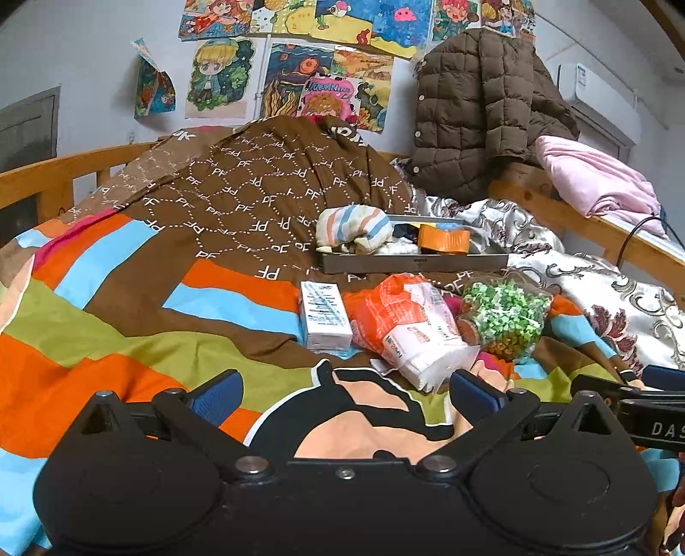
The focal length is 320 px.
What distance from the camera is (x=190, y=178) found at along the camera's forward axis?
25.13 inches

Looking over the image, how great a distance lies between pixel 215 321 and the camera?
1.115 ft

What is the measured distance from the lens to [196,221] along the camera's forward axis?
0.496 meters

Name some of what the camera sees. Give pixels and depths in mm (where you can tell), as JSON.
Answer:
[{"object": "bed rail", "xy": [50, 175]}, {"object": "tray", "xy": [410, 262], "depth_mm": 554}, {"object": "striped bedspread", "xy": [128, 326], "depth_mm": 266}]

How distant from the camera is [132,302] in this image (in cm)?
28.9

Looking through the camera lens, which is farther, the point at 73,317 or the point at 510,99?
the point at 510,99

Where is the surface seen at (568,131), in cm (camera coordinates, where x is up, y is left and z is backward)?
(57.7, -78.3, -81.7)

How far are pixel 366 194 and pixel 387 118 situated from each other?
69.2cm

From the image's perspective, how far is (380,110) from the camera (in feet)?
3.963

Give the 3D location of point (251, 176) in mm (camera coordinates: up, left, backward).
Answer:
(282, 225, -702)

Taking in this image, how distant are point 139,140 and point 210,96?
1.217 ft

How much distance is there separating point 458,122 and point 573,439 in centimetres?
107.8

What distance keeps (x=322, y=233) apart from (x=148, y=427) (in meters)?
0.506

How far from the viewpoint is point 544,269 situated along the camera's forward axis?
0.513 metres

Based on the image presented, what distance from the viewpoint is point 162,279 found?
1.158ft

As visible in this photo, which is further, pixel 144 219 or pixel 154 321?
pixel 144 219

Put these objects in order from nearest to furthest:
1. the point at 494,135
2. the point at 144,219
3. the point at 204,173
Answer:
the point at 144,219, the point at 204,173, the point at 494,135

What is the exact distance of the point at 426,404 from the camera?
303mm
